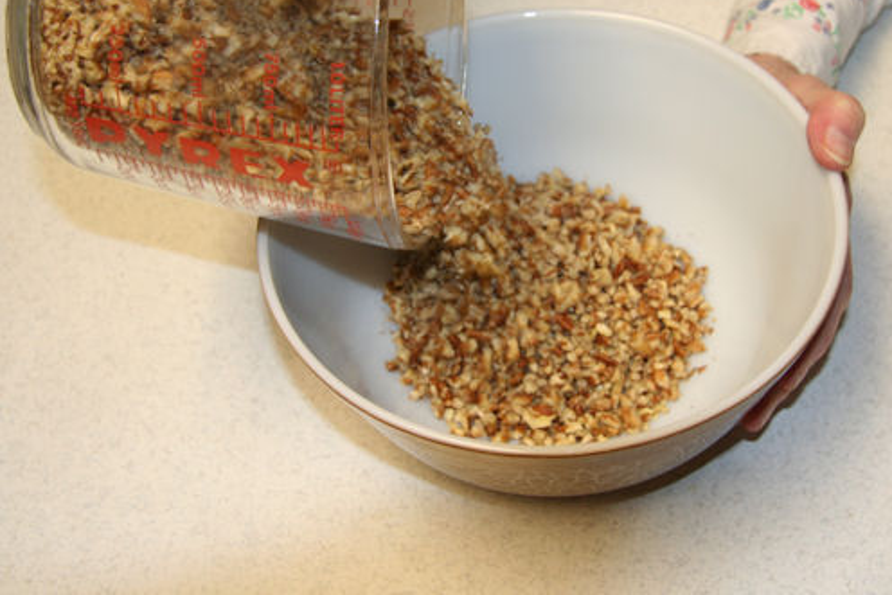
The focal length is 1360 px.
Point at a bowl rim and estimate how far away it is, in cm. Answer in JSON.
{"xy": [617, 441], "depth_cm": 45.0}
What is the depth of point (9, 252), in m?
0.620
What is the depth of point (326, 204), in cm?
47.7
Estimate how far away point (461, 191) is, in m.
0.542
